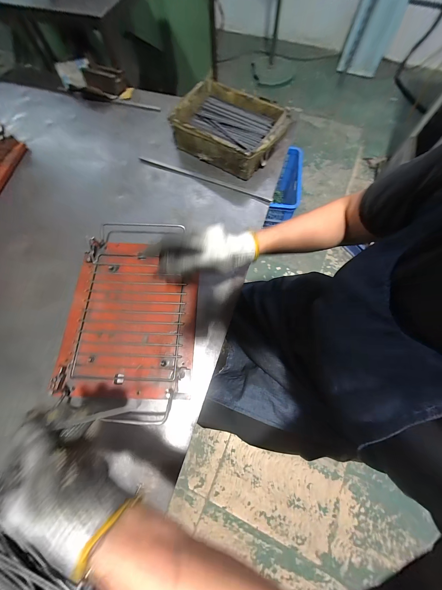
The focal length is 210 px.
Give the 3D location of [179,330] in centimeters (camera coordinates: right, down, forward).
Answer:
(-7.9, 6.7, 40.4)

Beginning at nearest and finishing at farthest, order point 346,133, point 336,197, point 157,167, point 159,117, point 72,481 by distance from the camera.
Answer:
point 72,481
point 157,167
point 159,117
point 336,197
point 346,133

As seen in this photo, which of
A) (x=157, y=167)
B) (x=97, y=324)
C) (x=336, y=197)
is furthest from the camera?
(x=336, y=197)

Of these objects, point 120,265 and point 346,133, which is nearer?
point 120,265

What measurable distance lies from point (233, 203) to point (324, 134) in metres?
1.48

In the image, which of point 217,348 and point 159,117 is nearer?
point 217,348

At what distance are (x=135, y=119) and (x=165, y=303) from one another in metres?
0.56

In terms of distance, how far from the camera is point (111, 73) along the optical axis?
59.4 centimetres

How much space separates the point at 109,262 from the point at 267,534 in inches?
46.68

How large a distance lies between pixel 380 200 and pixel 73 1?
3.430ft

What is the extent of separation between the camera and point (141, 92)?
0.62 meters

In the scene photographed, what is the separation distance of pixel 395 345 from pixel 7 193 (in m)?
0.84

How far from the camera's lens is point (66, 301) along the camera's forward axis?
447mm

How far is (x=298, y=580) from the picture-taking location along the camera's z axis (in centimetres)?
81.1

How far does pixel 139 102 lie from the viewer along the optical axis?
612 mm

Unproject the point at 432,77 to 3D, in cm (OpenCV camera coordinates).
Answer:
(100.1, -102.8, 100.9)

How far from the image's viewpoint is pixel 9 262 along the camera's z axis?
473mm

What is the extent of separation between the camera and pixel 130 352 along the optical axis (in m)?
0.39

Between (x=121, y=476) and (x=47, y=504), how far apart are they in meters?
0.19

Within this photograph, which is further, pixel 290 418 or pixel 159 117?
pixel 159 117

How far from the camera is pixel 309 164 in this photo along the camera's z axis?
144.1cm

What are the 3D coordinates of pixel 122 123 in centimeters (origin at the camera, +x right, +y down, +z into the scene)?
(-27.5, -47.8, 59.6)

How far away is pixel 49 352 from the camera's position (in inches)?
16.34
